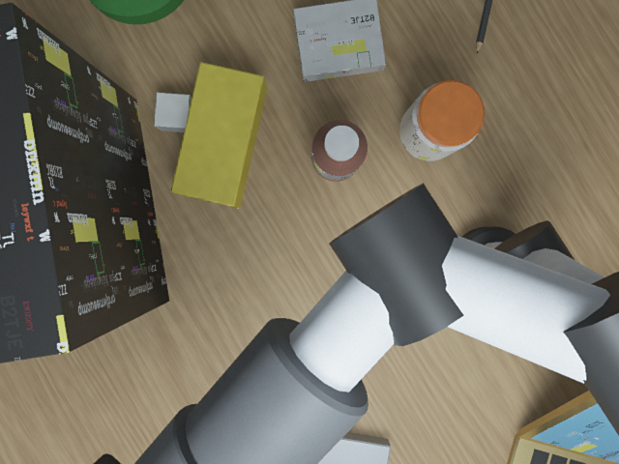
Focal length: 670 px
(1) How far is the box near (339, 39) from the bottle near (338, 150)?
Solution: 0.149 meters
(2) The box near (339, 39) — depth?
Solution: 0.673 meters
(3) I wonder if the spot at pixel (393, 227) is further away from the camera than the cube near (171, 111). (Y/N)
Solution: N
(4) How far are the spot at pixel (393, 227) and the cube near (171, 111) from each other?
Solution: 0.413 meters
